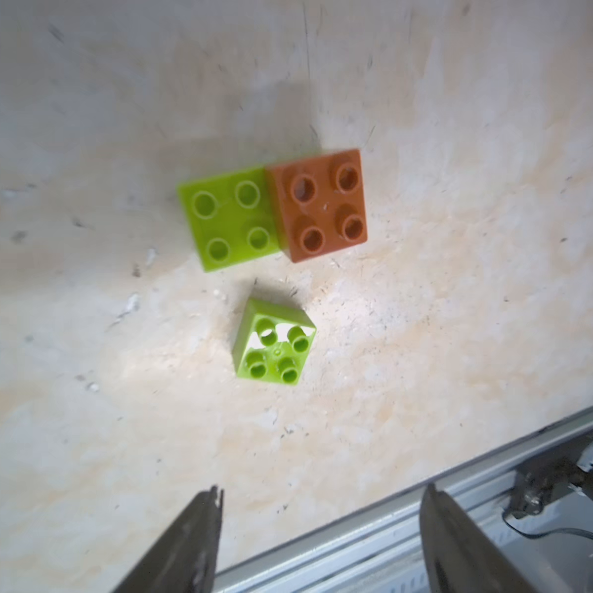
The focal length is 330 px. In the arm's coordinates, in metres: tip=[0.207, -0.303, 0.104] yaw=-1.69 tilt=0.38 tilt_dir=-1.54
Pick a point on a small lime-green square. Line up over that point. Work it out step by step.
Small lime-green square: pixel (274, 341)
Going straight down, the gripper lands at: (257, 369)
Gap right in the image ≈ 0.009 m
Gap up in the image ≈ 0.012 m
Image right, in the arm's axes = (cos(yaw), sin(yaw)) = (cos(-1.69), sin(-1.69)) = (-0.119, -0.993)
Image up, in the arm's axes = (-sin(yaw), cos(yaw)) = (0.993, -0.119)
Move = gap right × image right + gap up × image up = 0.009 × (-0.119, -0.993) + 0.012 × (0.993, -0.119) = (0.011, -0.010) m
Target = tip + move = (0.207, -0.303) + (0.011, -0.010) = (0.218, -0.313) m
Distance to move = √(0.011² + (-0.010)²) = 0.015 m
Lined up to begin with (within 0.02 m)? 0.015 < 0.02, so yes
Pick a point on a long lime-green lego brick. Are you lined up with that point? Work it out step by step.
Long lime-green lego brick: pixel (222, 221)
Going straight down, the gripper lands at: (257, 369)
Gap right in the image ≈ -0.009 m
Gap up in the image ≈ 0.064 m
Image right, in the arm's axes = (cos(yaw), sin(yaw)) = (cos(-1.69), sin(-1.69)) = (-0.119, -0.993)
Image up, in the arm's axes = (-sin(yaw), cos(yaw)) = (0.993, -0.119)
Move = gap right × image right + gap up × image up = -0.009 × (-0.119, -0.993) + 0.064 × (0.993, -0.119) = (0.065, 0.001) m
Target = tip + move = (0.207, -0.303) + (0.065, 0.001) = (0.272, -0.302) m
Distance to move = √(0.065² + 0.001²) = 0.065 m
Lined up (within 0.02 m)? 0.065 ≥ 0.02, so no
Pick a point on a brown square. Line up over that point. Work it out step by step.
Brown square: pixel (317, 205)
Going straight down, the gripper lands at: (257, 369)
Gap right in the image ≈ 0.022 m
Gap up in the image ≈ 0.070 m
Image right, in the arm's axes = (cos(yaw), sin(yaw)) = (cos(-1.69), sin(-1.69)) = (-0.119, -0.993)
Image up, in the arm's axes = (-sin(yaw), cos(yaw)) = (0.993, -0.119)
Move = gap right × image right + gap up × image up = 0.022 × (-0.119, -0.993) + 0.070 × (0.993, -0.119) = (0.067, -0.030) m
Target = tip + move = (0.207, -0.303) + (0.067, -0.030) = (0.274, -0.333) m
Distance to move = √(0.067² + (-0.030)²) = 0.073 m
Lined up to begin with (within 0.02 m)? 0.073 ≥ 0.02, so no
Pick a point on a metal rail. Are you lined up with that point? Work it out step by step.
Metal rail: pixel (366, 533)
Going straight down, the gripper lands at: (257, 369)
Gap right in the image ≈ 0.080 m
Gap up in the image ≈ -0.176 m
Image right, in the arm's axes = (cos(yaw), sin(yaw)) = (cos(-1.69), sin(-1.69)) = (-0.119, -0.993)
Image up, in the arm's axes = (-sin(yaw), cos(yaw)) = (0.993, -0.119)
Move = gap right × image right + gap up × image up = 0.080 × (-0.119, -0.993) + (-0.176) × (0.993, -0.119) = (-0.184, -0.058) m
Target = tip + move = (0.207, -0.303) + (-0.184, -0.058) = (0.023, -0.361) m
Distance to move = √((-0.184)² + (-0.058)²) = 0.193 m
Lined up (within 0.02 m)? 0.193 ≥ 0.02, so no
